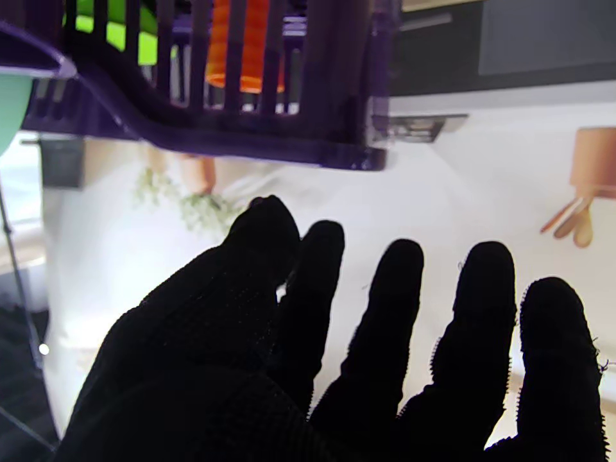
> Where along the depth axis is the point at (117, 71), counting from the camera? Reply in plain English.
7.7 inches or so.
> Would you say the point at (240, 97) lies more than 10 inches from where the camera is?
no
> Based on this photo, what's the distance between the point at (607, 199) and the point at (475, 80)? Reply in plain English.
It's about 9.7 inches.
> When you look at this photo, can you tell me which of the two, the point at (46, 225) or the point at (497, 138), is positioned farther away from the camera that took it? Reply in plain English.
The point at (46, 225) is the more distant one.
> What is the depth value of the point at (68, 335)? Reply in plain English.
That's 42.0 inches.
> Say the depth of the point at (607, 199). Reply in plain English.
Close to 16.8 inches.
